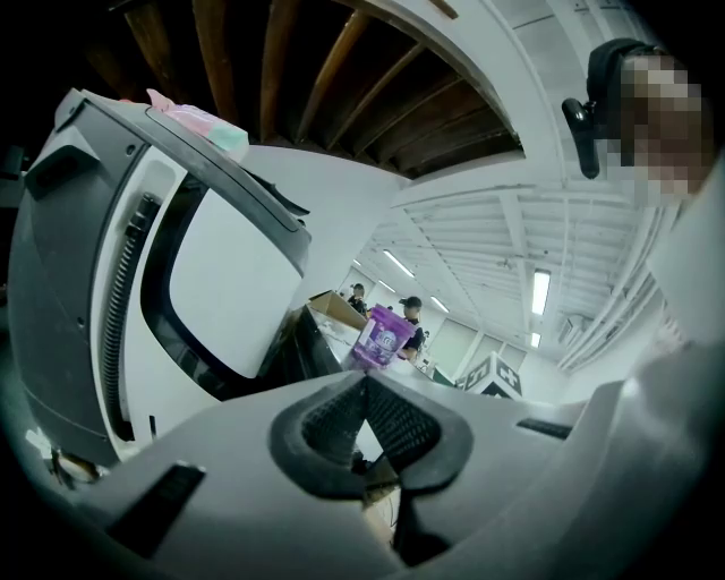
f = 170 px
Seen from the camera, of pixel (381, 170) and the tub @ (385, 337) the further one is pixel (381, 170).
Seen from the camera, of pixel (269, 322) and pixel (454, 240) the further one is pixel (454, 240).
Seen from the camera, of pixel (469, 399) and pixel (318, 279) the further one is pixel (318, 279).
